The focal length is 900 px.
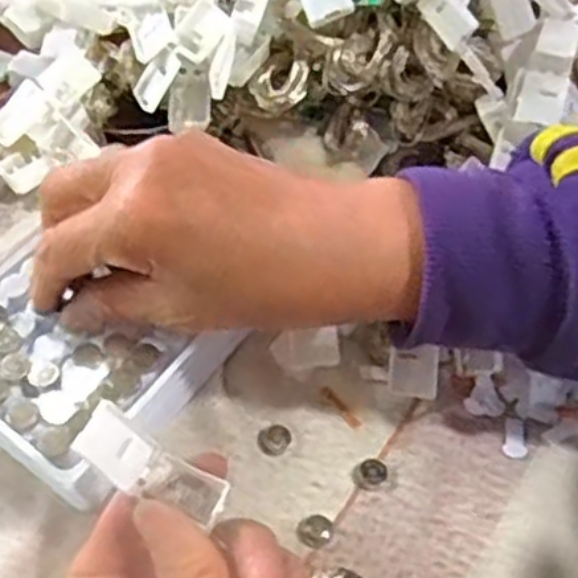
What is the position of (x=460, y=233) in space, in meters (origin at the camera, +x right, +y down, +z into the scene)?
(0.056, -0.018, 0.297)

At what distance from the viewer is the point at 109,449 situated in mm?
288

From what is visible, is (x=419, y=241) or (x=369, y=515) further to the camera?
(x=369, y=515)

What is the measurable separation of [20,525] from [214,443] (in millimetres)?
78

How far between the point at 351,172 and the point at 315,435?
0.128 meters

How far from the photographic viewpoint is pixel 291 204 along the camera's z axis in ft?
1.009

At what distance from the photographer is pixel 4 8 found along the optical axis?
1.584 feet

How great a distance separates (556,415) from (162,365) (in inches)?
6.38

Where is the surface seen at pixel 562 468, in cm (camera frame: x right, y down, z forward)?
(10.6, 7.0, 35.9)

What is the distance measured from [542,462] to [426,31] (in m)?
0.185

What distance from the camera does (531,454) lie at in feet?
1.191

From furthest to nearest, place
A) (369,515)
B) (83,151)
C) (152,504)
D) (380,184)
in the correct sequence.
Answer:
(83,151) > (369,515) > (380,184) > (152,504)

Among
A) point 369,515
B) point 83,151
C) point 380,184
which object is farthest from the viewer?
point 83,151

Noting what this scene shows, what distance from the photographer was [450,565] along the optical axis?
338 millimetres

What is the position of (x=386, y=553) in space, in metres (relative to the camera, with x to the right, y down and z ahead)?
(0.036, 0.097, 0.338)

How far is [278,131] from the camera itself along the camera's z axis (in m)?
0.419

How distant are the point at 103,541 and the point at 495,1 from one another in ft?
0.932

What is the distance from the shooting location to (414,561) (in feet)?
1.109

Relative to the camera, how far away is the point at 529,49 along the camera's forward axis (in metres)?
0.407

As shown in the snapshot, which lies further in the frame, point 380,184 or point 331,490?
point 331,490

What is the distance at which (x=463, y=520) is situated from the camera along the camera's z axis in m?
0.348

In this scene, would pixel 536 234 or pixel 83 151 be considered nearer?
pixel 536 234

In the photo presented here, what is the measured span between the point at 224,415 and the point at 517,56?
210mm
